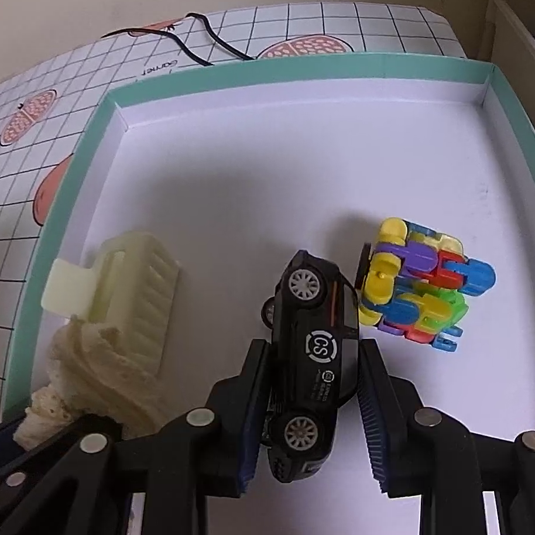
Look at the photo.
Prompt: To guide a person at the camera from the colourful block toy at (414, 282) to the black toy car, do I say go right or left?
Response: Left.

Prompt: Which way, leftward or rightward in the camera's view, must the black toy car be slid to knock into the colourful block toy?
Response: Rightward.

